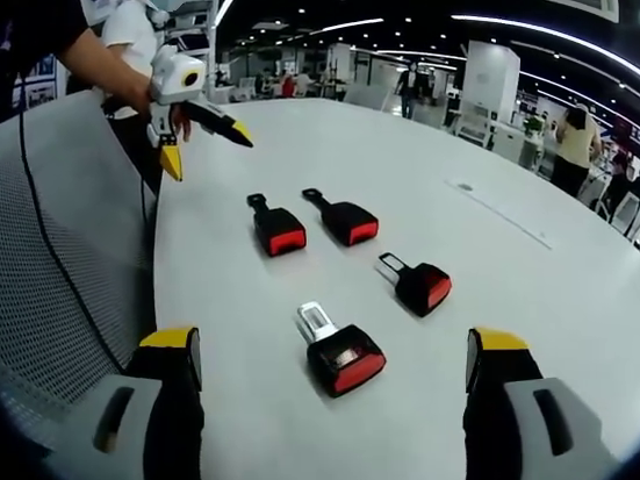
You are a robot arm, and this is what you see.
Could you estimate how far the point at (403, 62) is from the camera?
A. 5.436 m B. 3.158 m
A
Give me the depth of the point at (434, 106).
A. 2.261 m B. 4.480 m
B
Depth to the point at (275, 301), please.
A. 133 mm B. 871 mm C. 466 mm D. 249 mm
D
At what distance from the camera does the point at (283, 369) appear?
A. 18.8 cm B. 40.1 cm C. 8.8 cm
A
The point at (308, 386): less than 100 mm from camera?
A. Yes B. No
B
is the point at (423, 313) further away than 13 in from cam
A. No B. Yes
A
